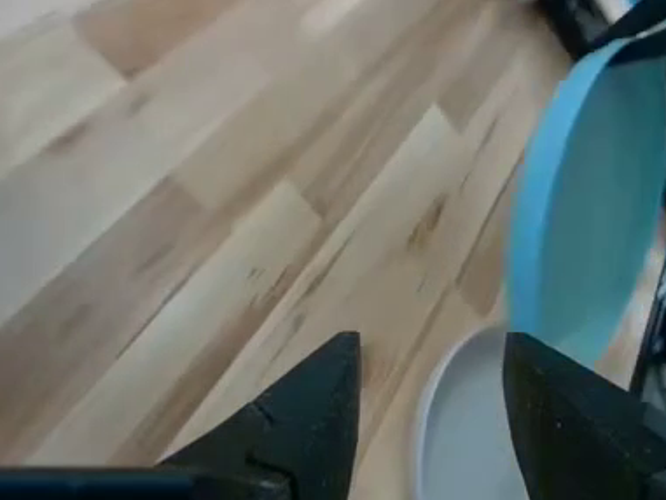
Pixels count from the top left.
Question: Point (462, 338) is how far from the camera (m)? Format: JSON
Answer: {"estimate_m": 0.381}

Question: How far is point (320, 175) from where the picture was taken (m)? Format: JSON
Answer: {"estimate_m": 0.349}

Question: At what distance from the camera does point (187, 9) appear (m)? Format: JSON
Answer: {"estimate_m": 0.321}

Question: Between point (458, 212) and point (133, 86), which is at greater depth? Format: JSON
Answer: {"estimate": "point (458, 212)"}

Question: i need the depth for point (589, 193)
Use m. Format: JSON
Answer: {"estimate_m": 0.309}

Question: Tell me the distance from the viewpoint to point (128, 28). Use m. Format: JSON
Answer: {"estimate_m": 0.300}

